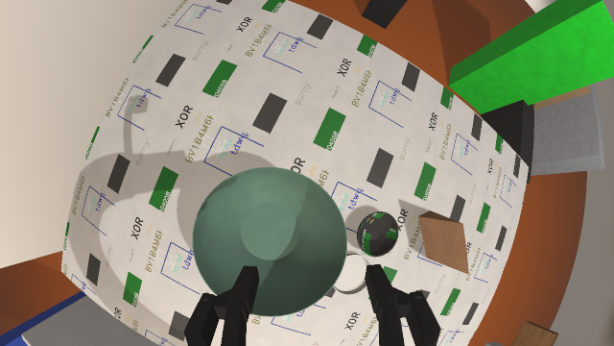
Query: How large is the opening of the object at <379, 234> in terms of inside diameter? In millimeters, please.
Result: 76
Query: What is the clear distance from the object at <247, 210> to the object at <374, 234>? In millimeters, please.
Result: 59
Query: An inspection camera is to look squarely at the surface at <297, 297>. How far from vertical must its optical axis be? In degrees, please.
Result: 79
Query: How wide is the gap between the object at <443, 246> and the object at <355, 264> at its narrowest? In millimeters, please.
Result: 133
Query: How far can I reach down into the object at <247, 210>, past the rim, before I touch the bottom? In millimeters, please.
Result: 109
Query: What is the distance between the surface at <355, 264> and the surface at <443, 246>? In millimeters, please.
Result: 171
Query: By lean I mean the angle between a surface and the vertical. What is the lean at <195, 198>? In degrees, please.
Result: 90
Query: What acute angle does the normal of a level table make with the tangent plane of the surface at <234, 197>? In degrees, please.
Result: 31
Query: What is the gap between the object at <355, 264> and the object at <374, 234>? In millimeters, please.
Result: 11
